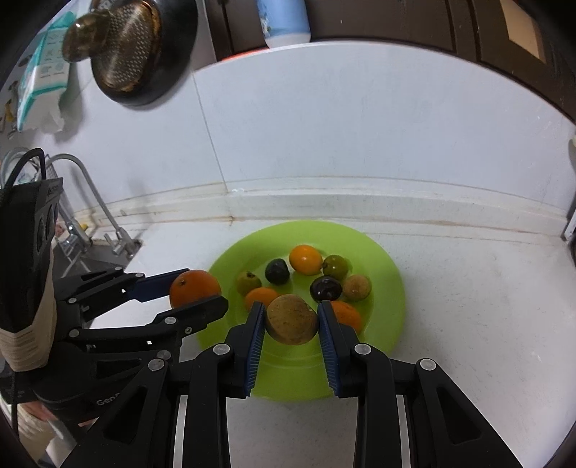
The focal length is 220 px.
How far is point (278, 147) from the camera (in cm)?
27.7
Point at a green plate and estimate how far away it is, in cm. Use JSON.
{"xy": [291, 372], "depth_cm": 16.8}
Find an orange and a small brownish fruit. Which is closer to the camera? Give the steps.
Orange: at (194, 285), depth ≈ 14.7 cm
Small brownish fruit: at (291, 320), depth ≈ 10.2 cm
Comparison: 10.2 < 14.7
Closer to the camera: small brownish fruit
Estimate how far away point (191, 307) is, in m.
0.125
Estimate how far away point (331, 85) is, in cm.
20.3
